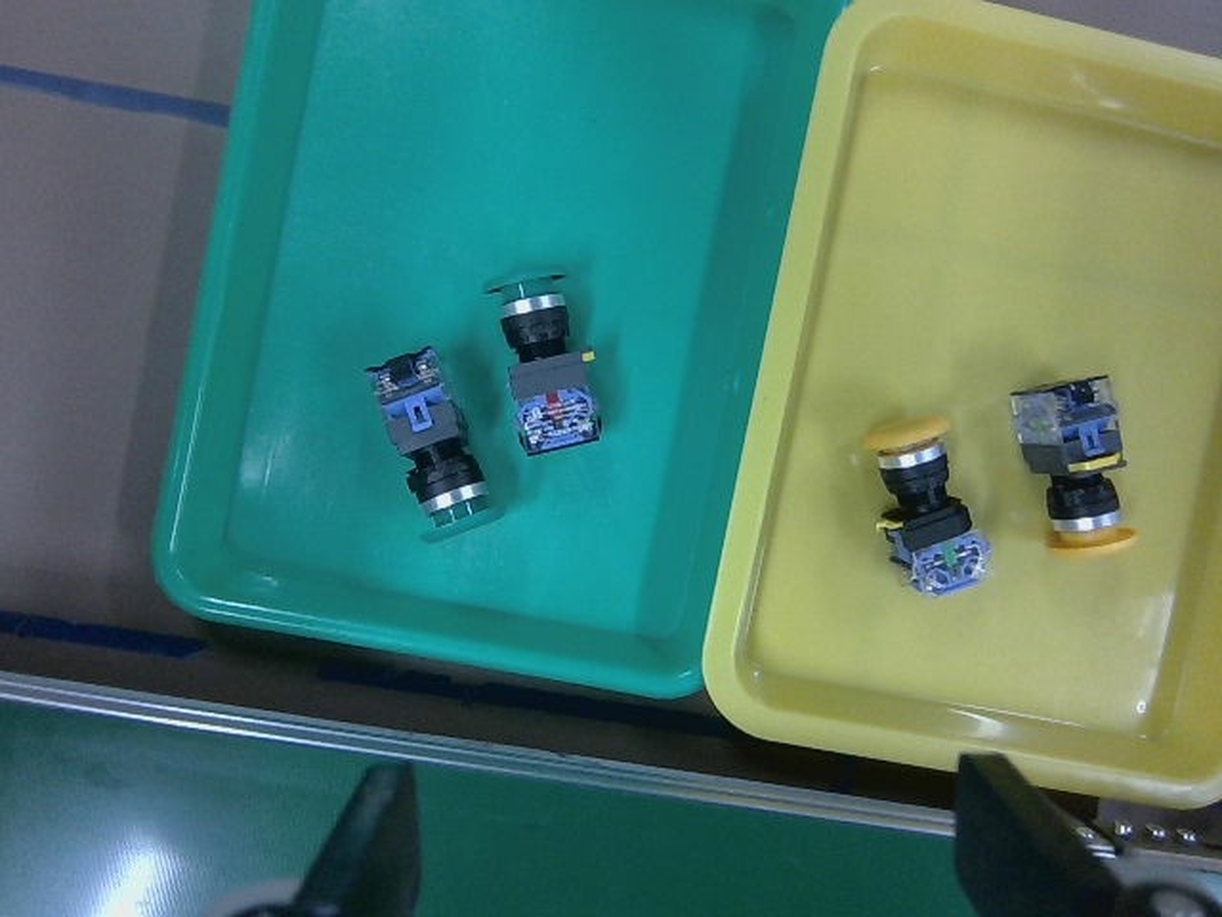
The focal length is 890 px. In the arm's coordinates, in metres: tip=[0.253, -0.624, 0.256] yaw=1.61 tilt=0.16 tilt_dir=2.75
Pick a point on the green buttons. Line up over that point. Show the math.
Green buttons: at (430, 440)
Going straight down, the gripper lands at: (608, 604)
Error right in the picture: about -0.073 m
Error up in the picture: about 0.075 m
Picture right, in the arm's axes = (cos(yaw), sin(yaw)) = (cos(1.61), sin(1.61)) = (-0.039, 0.999)
Picture up, in the arm's axes = (-sin(yaw), cos(yaw)) = (-0.999, -0.039)
Move = error right * picture right + error up * picture up = -0.073 * (-0.039, 0.999) + 0.075 * (-0.999, -0.039) = (-0.072, -0.076) m
Target = tip + move = (0.253, -0.624) + (-0.072, -0.076) = (0.181, -0.700) m
Distance to move = sqrt((-0.072)^2 + (-0.076)^2) = 0.105 m
Lined up before the move (within 0.02 m)? 0.105 >= 0.02, so no
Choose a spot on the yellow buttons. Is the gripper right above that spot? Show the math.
Yellow buttons: at (925, 516)
Going straight down, the gripper lands at: (608, 604)
Error right in the picture: about 0.136 m
Error up in the picture: about 0.038 m
Picture right, in the arm's axes = (cos(yaw), sin(yaw)) = (cos(1.61), sin(1.61)) = (-0.039, 0.999)
Picture up, in the arm's axes = (-sin(yaw), cos(yaw)) = (-0.999, -0.039)
Move = error right * picture right + error up * picture up = 0.136 * (-0.039, 0.999) + 0.038 * (-0.999, -0.039) = (-0.043, 0.134) m
Target = tip + move = (0.253, -0.624) + (-0.043, 0.134) = (0.210, -0.490) m
Distance to move = sqrt((-0.043)^2 + 0.134^2) = 0.141 m
Lined up (within 0.02 m)? 0.141 >= 0.02, so no
